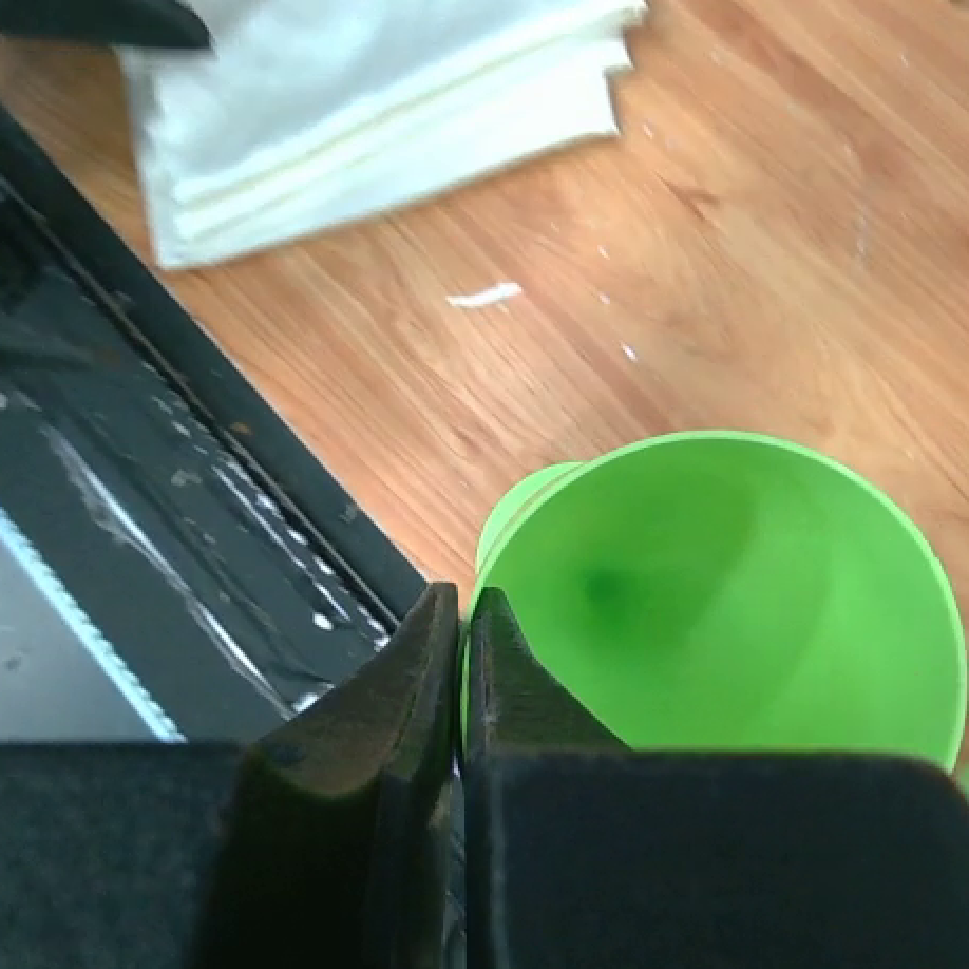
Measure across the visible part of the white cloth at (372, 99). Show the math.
True size ≈ 23.6 cm
Edge pixels: (137, 144), (626, 52)
Size in pixels = √((626 - 137)² + (144 - 52)²) = 498 px
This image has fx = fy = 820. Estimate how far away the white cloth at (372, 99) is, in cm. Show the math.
Distance = focal length × true size / size in pixels = 820 × 23.6 / 498 = 38.9 cm
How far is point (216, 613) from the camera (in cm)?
40.5
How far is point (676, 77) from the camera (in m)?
0.351
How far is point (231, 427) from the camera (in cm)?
41.3
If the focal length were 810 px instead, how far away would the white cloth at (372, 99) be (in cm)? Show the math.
Distance = focal length × true size / size in pixels = 810 × 23.6 / 498 = 38.4 cm
